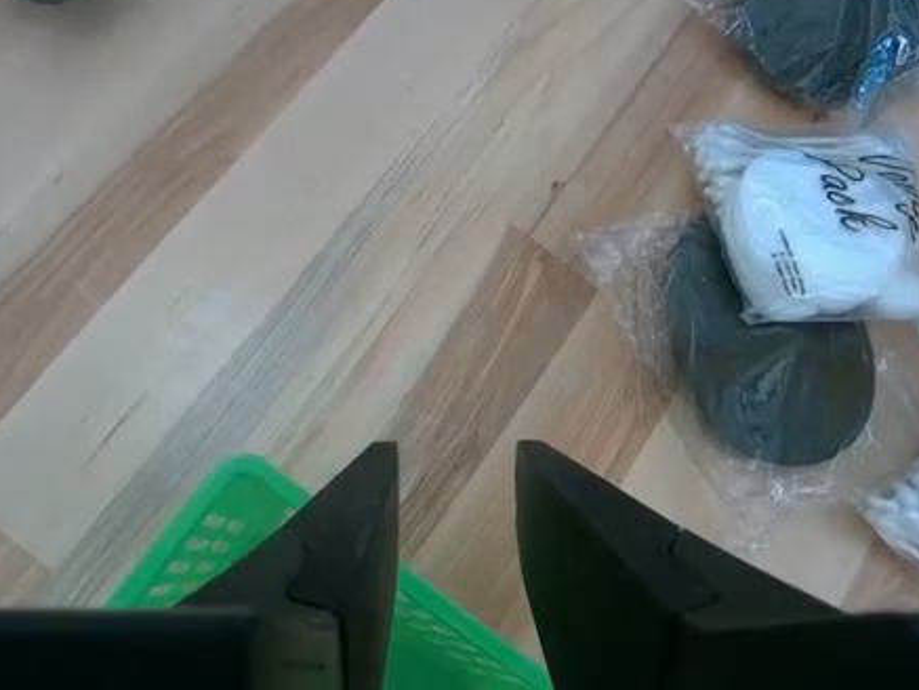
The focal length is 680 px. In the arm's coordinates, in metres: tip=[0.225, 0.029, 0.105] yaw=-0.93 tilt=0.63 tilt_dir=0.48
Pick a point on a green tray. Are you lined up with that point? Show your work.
Green tray: pixel (463, 680)
Going straight down, the gripper lands at: (395, 508)
Offset right in the picture: about 0.021 m
Offset up in the picture: about -0.053 m
Picture right, in the arm's axes = (cos(yaw), sin(yaw)) = (cos(-0.93), sin(-0.93)) = (0.598, -0.802)
Picture up, in the arm's axes = (-sin(yaw), cos(yaw)) = (0.802, 0.598)
Move = offset right * picture right + offset up * picture up = 0.021 * (0.598, -0.802) + (-0.053) * (0.802, 0.598) = (-0.030, -0.049) m
Goal = tip + move = (0.225, 0.029) + (-0.030, -0.049) = (0.195, -0.020) m
Distance to move = sqrt((-0.030)^2 + (-0.049)^2) = 0.057 m
Lined up (within 0.02 m)? 0.057 >= 0.02, so no
